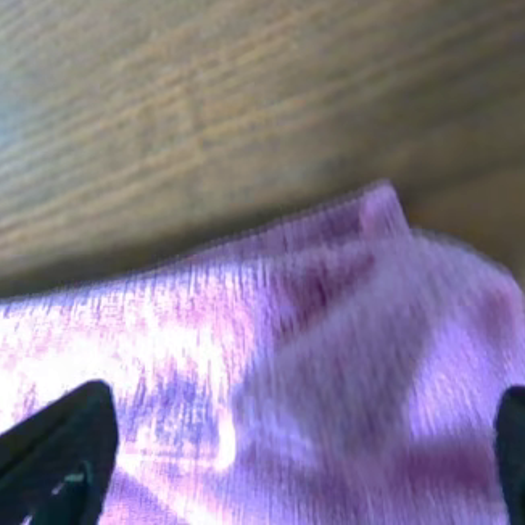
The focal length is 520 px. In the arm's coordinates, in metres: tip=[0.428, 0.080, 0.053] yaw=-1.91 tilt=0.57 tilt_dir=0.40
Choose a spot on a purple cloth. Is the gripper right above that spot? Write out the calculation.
Purple cloth: at (308, 356)
Where the gripper would land: (357, 376)
Error right in the image: about -0.013 m
Error up in the image: about 0.003 m
Image right, in the arm's axes = (cos(yaw), sin(yaw)) = (cos(-1.91), sin(-1.91)) = (-0.333, -0.943)
Image up, in the arm's axes = (-sin(yaw), cos(yaw)) = (0.943, -0.333)
Move = error right * image right + error up * image up = -0.013 * (-0.333, -0.943) + 0.003 * (0.943, -0.333) = (0.007, 0.011) m
Goal = tip + move = (0.428, 0.080) + (0.007, 0.011) = (0.435, 0.091) m
Distance to move = sqrt(0.007^2 + 0.011^2) = 0.013 m
Lined up (within 0.02 m)? 0.013 < 0.02, so yes
